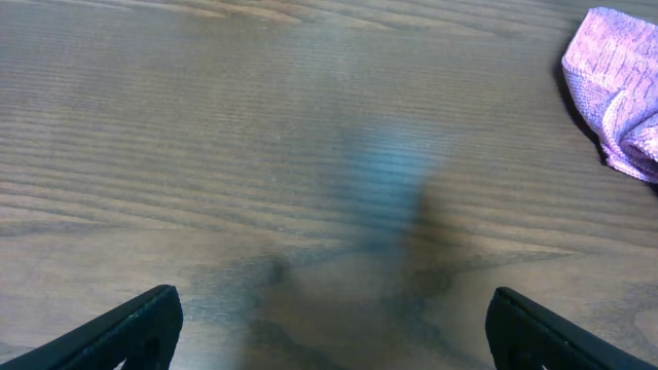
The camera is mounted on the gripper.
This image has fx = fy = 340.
In the left-right direction, how far is the cloth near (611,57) from the fingers (millimeters)? Answer in JSON. Use signs: + is right. -> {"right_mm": 215}
What's the forward offset of the cloth from the fingertips along the tool axis (millimeters)? Answer in JSON. -> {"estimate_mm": 201}
